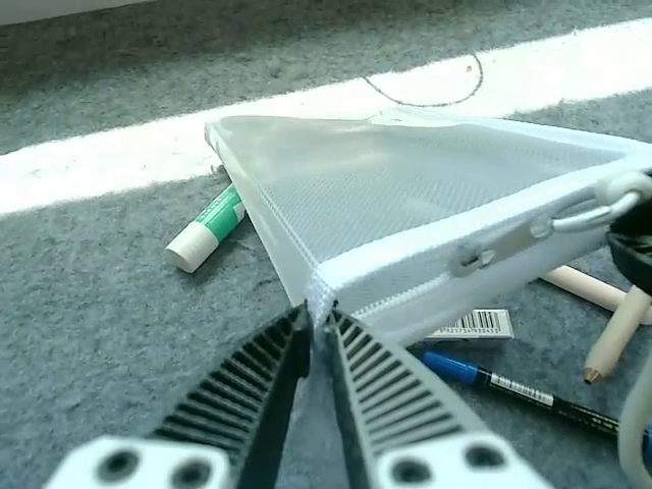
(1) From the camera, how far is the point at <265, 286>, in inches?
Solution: Roughly 10 inches
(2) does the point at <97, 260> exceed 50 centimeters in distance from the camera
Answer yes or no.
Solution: No
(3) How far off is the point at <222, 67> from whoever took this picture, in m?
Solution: Roughly 0.36 meters
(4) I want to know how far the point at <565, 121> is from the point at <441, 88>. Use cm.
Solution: Roughly 9 centimeters
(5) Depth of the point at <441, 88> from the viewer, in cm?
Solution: Roughly 34 centimeters
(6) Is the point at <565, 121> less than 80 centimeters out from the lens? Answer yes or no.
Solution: Yes
